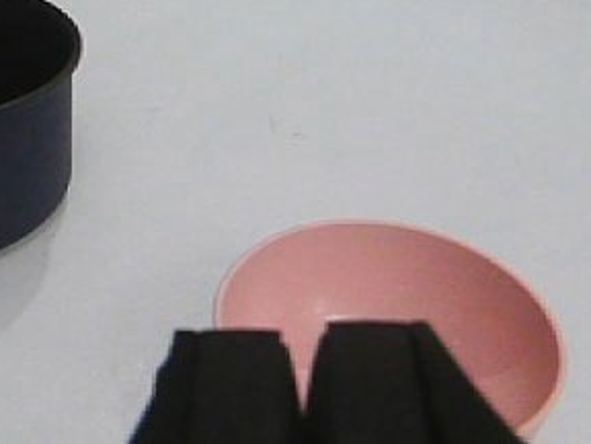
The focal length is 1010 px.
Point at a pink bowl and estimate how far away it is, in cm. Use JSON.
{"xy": [314, 274], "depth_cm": 44.1}
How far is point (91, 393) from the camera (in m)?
0.421
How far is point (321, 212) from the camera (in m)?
0.557
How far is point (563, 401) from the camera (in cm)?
44.5
